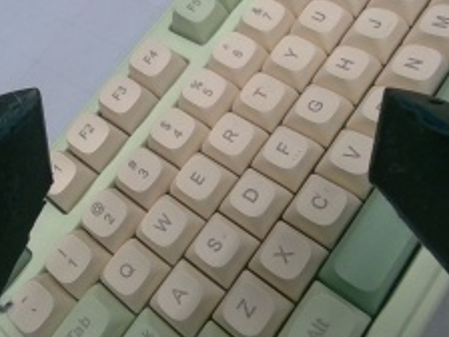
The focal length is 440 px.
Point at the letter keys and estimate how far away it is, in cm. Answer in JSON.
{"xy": [235, 165], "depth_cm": 14.8}
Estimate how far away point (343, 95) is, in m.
0.148
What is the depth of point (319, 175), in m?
0.138
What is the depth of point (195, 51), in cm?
17.7
